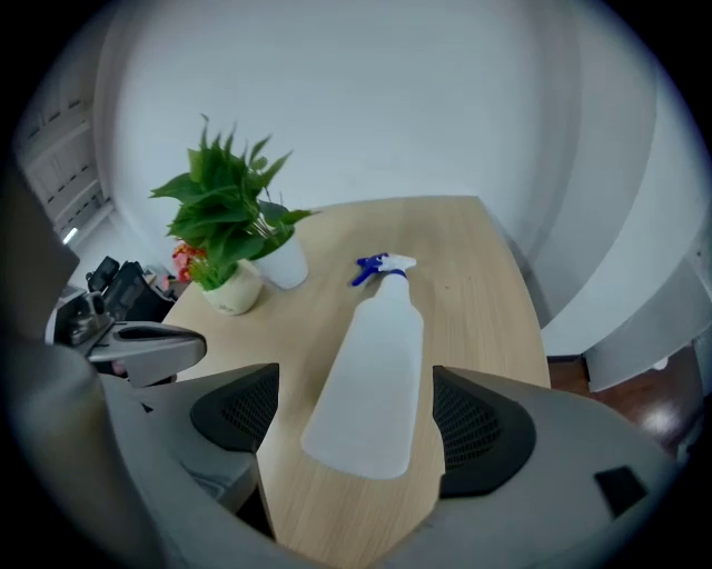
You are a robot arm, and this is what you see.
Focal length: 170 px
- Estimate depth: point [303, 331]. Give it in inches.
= 11.1
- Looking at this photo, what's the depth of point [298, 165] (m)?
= 0.558
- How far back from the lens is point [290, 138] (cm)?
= 48.0
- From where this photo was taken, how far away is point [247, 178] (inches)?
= 8.3
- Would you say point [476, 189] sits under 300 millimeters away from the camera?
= No
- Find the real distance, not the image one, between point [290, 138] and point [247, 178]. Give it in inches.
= 18.3
